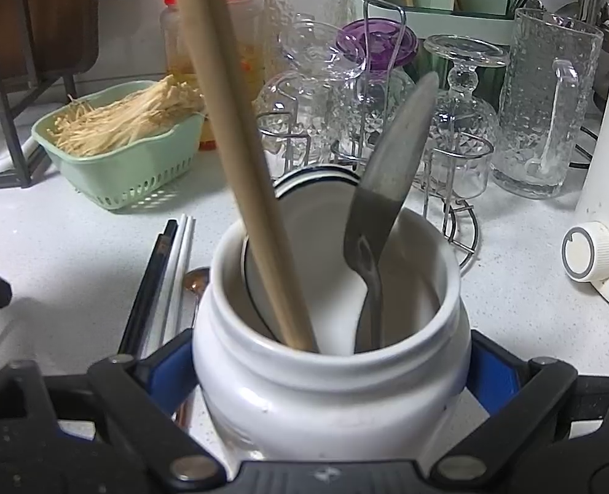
Range to the point at [410, 237]? 0.111 m
Based on this photo, what's the distance between the white ceramic jar at [329, 389] and the grey metal spoon at [390, 192]? 0.042 m
From where this photo was taken, how far away is the white ceramic jar at [329, 389]? 0.086 m
What depth does the camera see the long wooden handle at [230, 94] at? 0.058 m
